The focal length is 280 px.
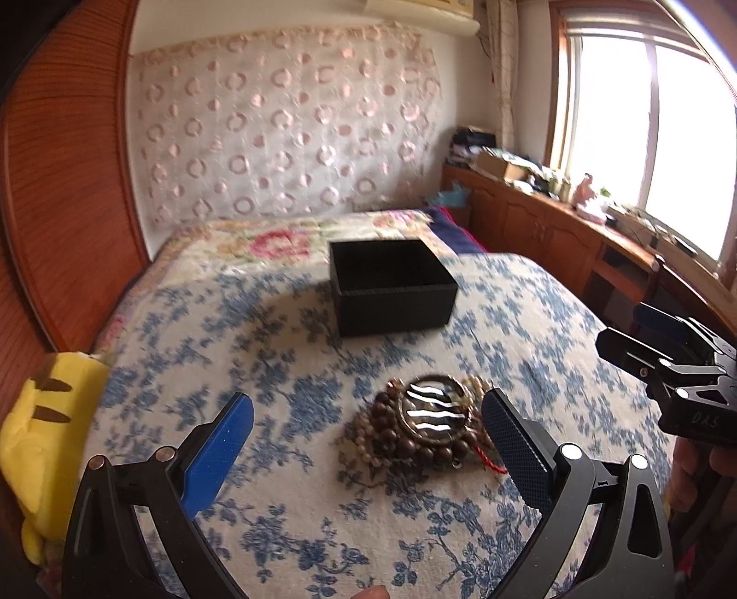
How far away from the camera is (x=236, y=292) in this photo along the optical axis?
36.0 cm

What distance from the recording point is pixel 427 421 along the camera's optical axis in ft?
0.640

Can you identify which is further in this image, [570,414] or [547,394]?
[547,394]

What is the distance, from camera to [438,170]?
2089 millimetres

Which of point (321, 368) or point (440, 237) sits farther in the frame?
point (440, 237)

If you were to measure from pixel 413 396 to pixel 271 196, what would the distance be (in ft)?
6.786

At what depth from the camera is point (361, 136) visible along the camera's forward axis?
1797 mm

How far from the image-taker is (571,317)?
1.146ft

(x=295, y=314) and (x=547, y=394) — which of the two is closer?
(x=547, y=394)

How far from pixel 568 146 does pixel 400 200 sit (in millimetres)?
1428

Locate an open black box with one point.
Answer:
(391, 286)

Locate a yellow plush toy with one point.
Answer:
(41,424)

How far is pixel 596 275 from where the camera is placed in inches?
41.90

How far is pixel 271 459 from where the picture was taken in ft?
0.615

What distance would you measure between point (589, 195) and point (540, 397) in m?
1.583

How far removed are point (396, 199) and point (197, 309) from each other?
2.072 metres

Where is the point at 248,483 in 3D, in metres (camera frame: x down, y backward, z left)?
(0.125, -0.168, 0.088)

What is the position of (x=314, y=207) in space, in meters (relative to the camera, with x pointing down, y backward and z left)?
(-0.816, -2.051, 0.410)

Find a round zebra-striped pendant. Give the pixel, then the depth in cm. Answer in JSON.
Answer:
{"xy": [435, 410], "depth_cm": 20.4}

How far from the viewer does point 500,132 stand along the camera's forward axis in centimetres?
167.4
